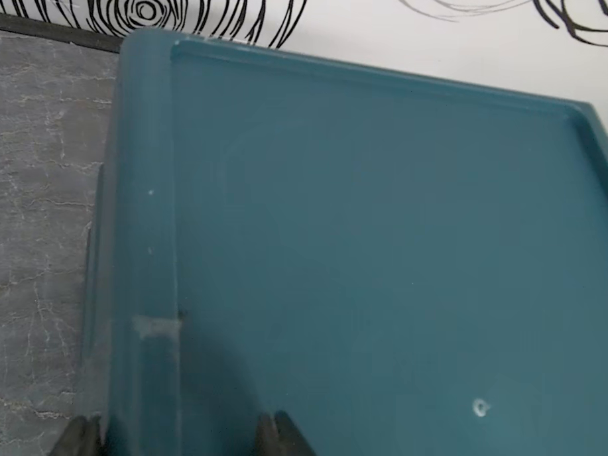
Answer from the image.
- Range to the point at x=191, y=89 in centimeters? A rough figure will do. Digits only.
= 12
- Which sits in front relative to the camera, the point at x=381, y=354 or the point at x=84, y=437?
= point at x=84, y=437
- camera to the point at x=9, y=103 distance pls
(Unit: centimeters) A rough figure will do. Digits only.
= 31
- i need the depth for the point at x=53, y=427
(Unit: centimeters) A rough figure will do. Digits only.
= 26
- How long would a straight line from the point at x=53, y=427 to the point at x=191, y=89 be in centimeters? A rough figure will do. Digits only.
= 24
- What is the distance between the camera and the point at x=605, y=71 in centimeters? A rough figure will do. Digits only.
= 59
